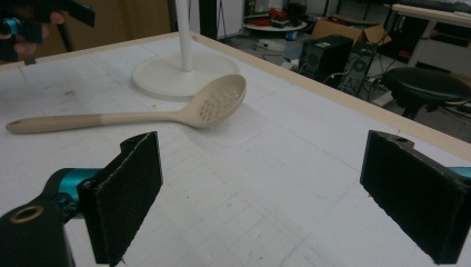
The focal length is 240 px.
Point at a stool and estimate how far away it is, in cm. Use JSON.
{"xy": [422, 87], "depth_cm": 95.0}
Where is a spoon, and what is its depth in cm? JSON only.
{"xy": [217, 101], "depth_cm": 36.2}
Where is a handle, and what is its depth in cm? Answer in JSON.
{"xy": [40, 125], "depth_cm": 32.3}
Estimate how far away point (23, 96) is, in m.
0.401
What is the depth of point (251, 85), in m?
0.461
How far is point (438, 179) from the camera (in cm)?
6.5
